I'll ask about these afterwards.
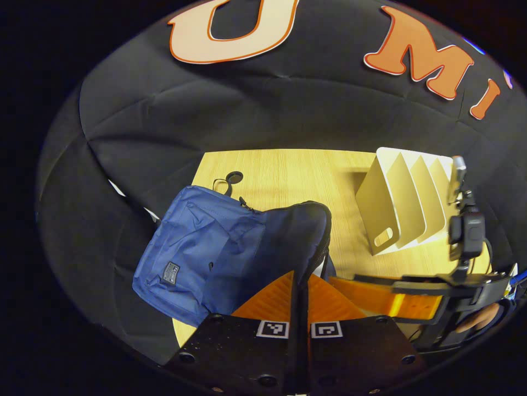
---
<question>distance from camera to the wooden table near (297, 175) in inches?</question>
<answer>21.5 in</answer>
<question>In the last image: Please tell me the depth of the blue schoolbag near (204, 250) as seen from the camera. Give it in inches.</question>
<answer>12.4 in</answer>
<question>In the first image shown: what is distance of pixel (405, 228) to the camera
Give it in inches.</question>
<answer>13.1 in</answer>
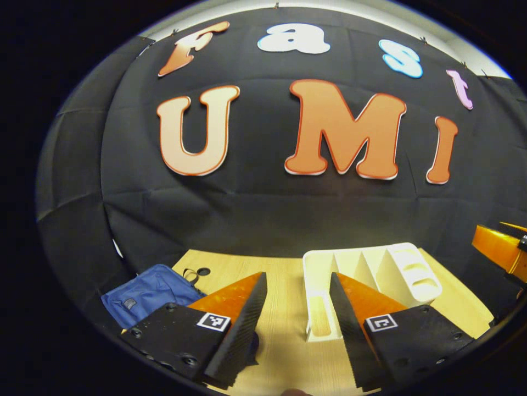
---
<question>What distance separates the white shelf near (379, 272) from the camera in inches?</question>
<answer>15.8 in</answer>
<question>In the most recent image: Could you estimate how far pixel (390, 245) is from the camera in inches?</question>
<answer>15.2 in</answer>
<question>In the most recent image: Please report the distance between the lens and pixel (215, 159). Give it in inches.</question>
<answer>20.5 in</answer>
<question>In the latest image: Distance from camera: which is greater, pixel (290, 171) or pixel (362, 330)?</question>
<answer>pixel (290, 171)</answer>
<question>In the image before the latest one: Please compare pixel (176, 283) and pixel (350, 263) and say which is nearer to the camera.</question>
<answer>pixel (176, 283)</answer>
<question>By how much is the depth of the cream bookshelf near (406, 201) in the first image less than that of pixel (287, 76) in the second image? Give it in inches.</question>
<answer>2.2 in</answer>
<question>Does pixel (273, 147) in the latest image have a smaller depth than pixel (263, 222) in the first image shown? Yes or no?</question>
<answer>no</answer>
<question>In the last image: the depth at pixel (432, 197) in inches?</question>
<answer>16.6 in</answer>
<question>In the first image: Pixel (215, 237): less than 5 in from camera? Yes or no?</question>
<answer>no</answer>
